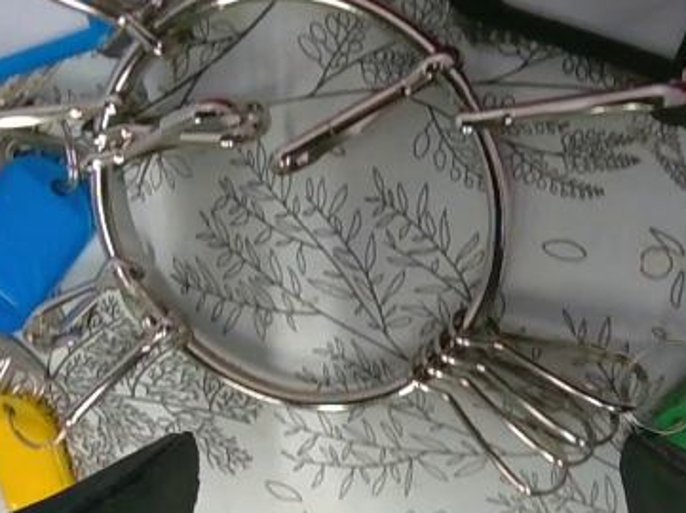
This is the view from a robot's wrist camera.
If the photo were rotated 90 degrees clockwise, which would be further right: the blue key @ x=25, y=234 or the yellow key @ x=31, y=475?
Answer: the blue key
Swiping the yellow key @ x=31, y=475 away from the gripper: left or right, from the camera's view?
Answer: left
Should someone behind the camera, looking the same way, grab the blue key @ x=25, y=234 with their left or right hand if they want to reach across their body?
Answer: right
